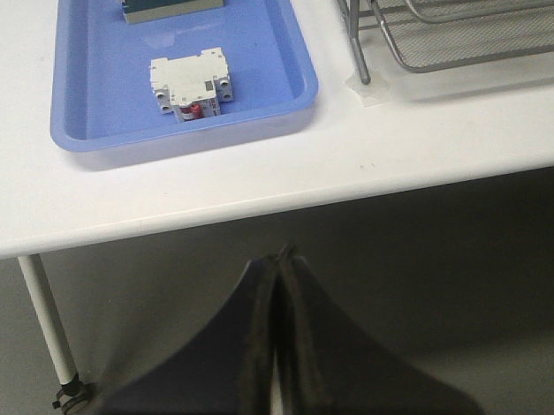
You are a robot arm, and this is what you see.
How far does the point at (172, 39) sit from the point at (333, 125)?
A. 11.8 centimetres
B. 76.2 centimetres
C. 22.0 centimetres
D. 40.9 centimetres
C. 22.0 centimetres
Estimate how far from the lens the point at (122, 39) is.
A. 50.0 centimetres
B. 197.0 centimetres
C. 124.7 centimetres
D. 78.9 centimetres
A. 50.0 centimetres
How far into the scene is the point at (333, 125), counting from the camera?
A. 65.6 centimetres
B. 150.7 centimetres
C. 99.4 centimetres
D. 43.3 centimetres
D. 43.3 centimetres
